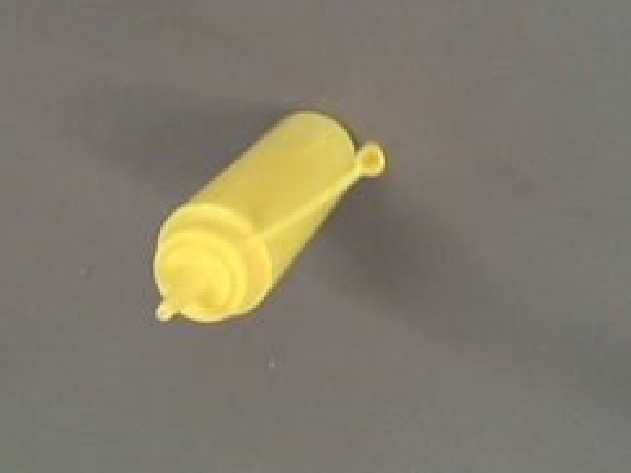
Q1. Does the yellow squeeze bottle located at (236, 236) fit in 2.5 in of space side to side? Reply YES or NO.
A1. YES

